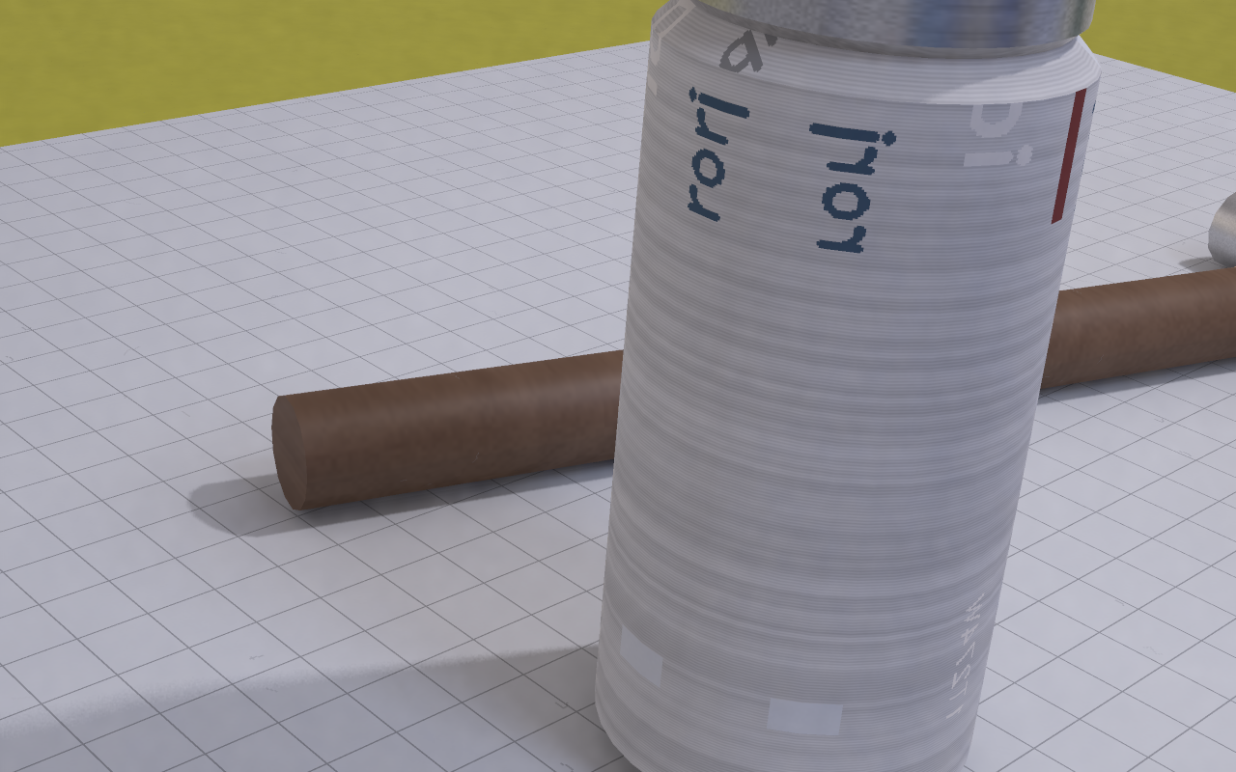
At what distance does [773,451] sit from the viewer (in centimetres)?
26.7

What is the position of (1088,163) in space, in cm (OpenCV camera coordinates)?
(17.3, -8.2, 66.2)

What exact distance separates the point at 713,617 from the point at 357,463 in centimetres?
11.8

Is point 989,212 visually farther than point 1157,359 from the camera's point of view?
No

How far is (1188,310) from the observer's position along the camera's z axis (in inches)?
18.76

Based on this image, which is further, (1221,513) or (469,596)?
(1221,513)

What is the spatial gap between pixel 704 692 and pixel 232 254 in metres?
0.274

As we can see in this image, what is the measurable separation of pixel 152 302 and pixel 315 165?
0.125 metres

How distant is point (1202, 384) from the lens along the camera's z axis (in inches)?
19.10

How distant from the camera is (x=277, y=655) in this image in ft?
1.105

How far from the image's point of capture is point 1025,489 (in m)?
0.421

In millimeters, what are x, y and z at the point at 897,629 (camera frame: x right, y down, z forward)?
(43, 38, 280)

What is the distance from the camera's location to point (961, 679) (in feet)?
0.967

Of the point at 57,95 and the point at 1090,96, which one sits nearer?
the point at 1090,96

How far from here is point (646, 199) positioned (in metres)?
0.274

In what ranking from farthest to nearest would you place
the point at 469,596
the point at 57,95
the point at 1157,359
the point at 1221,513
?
the point at 57,95, the point at 1157,359, the point at 1221,513, the point at 469,596

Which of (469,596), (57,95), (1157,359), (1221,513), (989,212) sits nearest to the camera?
(989,212)

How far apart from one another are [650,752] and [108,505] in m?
0.144

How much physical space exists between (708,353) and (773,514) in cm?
2.6

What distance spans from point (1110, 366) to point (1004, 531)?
0.635 ft

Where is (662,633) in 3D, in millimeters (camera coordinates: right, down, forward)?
(7, 40, 290)

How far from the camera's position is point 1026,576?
1.262 ft

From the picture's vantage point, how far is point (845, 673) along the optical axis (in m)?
0.281
